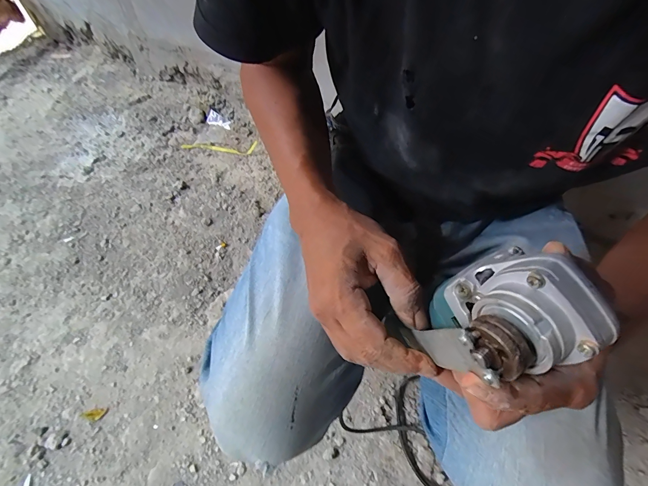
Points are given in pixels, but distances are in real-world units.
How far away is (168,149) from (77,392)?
683 millimetres

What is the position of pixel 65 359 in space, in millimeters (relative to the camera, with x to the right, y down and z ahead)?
(-517, 234, 666)

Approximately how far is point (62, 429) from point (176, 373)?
0.208 meters

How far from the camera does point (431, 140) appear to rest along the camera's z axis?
262 mm

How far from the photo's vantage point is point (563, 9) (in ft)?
0.560

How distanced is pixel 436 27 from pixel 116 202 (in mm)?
906

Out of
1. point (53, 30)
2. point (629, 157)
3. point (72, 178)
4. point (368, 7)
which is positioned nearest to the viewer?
point (368, 7)

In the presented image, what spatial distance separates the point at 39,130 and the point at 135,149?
0.383 meters

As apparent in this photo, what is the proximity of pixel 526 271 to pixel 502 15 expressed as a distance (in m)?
0.140

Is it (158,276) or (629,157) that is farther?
(158,276)

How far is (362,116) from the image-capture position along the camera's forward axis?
1.023ft

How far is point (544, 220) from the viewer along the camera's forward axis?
37.3 cm

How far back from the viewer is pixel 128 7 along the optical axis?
949 mm

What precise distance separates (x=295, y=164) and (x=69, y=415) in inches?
26.50

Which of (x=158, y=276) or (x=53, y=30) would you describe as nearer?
(x=158, y=276)

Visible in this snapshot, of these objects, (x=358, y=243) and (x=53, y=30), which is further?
(x=53, y=30)

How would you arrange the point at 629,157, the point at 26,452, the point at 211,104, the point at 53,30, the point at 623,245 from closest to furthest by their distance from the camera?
the point at 629,157 < the point at 623,245 < the point at 26,452 < the point at 211,104 < the point at 53,30

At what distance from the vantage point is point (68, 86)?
1.212 metres

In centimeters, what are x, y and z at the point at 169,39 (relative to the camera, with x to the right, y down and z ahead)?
(-46.9, -61.7, 100.9)

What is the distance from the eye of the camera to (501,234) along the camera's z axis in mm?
356

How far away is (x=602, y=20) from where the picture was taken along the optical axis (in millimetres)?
170

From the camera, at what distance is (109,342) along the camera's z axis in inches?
26.20

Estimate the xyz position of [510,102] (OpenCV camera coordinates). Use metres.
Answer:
(0.123, -0.093, 0.219)
